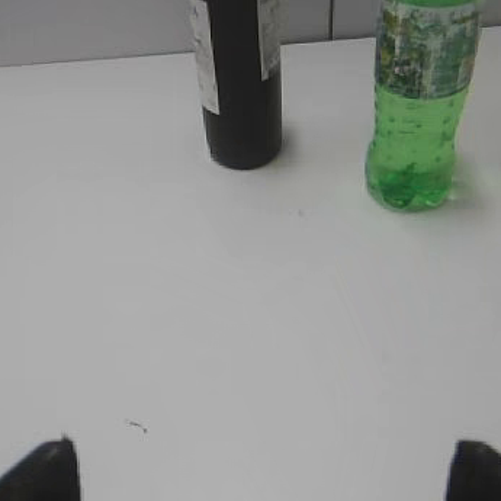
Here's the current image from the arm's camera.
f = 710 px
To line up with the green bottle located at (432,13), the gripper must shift right.
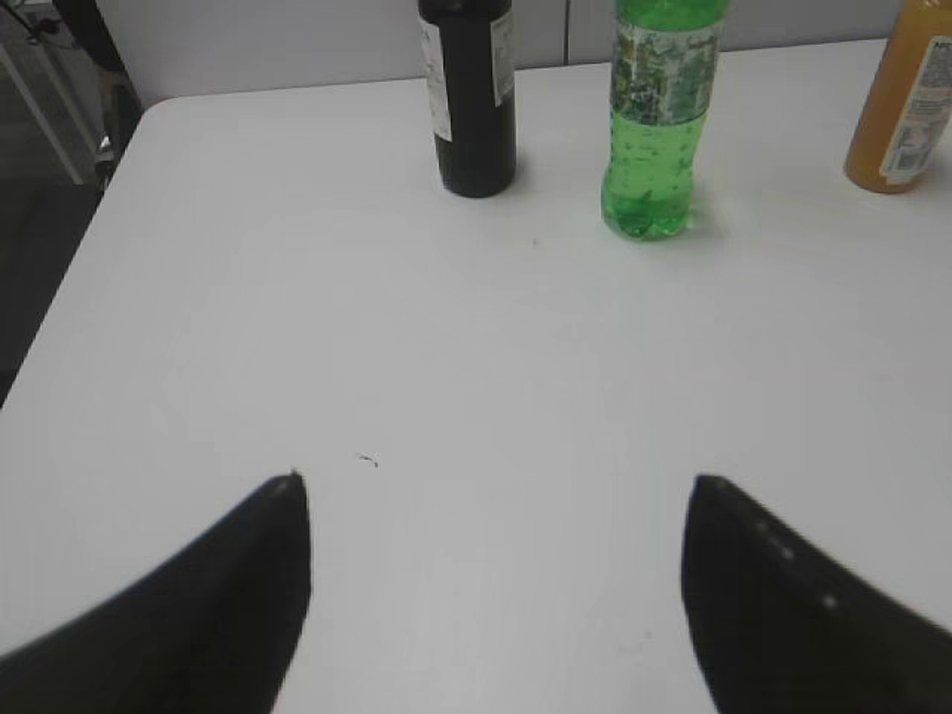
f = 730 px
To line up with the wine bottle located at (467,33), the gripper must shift left.
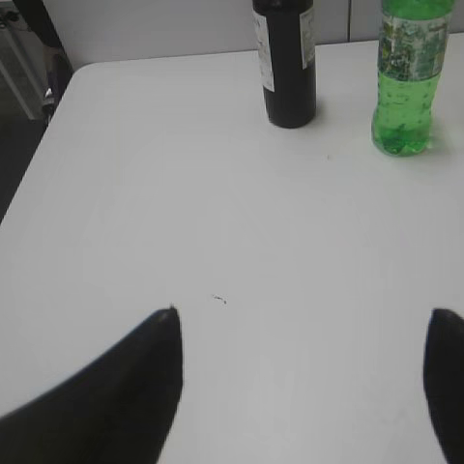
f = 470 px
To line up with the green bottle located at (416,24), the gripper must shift right.
